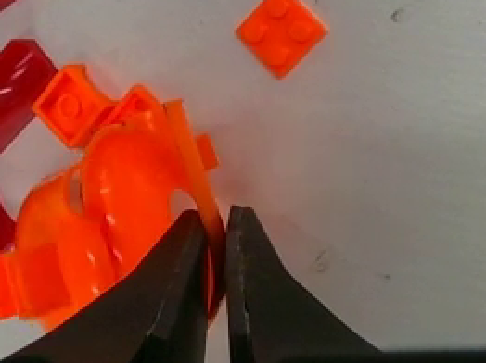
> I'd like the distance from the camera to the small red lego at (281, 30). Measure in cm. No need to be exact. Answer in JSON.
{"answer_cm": 17}
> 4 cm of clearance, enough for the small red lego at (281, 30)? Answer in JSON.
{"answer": true}
